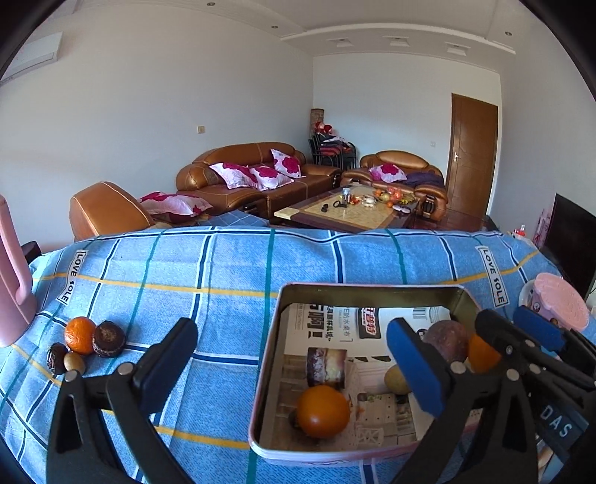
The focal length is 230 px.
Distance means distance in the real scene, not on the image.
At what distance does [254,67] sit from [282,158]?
154.4 centimetres

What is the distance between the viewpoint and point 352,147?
3668 millimetres

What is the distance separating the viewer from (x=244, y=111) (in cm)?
264.3

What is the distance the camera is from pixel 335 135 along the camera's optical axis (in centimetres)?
386.0

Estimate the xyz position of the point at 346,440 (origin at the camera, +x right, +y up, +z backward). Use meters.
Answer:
(0.040, -0.133, -0.120)

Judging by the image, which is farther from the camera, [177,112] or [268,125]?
[268,125]

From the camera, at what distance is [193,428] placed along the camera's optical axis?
0.12 metres

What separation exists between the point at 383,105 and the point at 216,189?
331.4cm

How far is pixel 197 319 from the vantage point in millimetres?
223

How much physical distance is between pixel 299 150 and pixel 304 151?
17.8 centimetres

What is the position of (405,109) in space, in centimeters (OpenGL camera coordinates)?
(197.8, 252.2, -300.7)

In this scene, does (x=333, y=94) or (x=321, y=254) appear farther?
(x=333, y=94)

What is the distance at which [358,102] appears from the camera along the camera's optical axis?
11.048 ft

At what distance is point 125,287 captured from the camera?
234 mm

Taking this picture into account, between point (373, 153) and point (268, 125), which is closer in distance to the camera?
point (268, 125)

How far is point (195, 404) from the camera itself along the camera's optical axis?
14.3cm

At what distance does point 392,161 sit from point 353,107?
4.430 feet

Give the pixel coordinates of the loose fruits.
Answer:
[84,344]
